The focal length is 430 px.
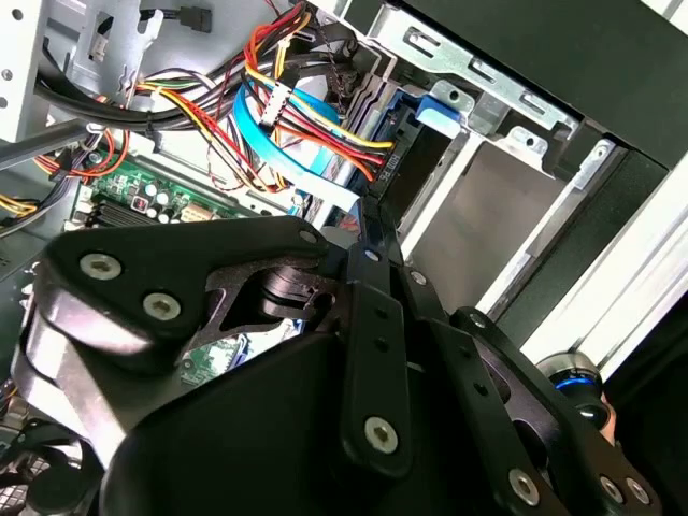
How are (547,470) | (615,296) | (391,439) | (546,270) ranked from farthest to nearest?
(615,296) > (546,270) > (547,470) > (391,439)

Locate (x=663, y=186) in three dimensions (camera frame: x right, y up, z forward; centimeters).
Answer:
(26.5, 5.7, 34.7)

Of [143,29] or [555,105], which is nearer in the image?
[555,105]

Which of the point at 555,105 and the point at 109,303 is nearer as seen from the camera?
the point at 109,303

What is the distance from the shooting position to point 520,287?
0.578 feet

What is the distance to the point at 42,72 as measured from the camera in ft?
0.624

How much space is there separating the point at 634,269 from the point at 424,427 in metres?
0.390

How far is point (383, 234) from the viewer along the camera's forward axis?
0.466 ft

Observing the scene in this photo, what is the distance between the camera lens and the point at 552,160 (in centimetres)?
16.1

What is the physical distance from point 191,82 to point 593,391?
42.9 cm

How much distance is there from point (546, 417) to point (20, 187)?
0.369 metres

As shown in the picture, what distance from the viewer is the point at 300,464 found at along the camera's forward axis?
0.062 metres

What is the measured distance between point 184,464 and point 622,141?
16.9 cm

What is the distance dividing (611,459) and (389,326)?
5.4cm

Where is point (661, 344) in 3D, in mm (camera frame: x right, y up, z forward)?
(316, -88, 417)

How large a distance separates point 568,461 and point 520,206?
0.518 feet

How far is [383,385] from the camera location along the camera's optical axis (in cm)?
7.4

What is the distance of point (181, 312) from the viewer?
7.3cm

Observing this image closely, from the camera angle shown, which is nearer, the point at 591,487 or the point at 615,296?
the point at 591,487

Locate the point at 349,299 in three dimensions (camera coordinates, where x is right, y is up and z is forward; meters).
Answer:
(0.002, -0.010, 0.097)

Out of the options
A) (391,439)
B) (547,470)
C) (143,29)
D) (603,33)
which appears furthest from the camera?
(143,29)

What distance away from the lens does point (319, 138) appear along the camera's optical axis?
16.2 centimetres

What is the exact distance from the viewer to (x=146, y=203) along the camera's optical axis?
30.6 cm
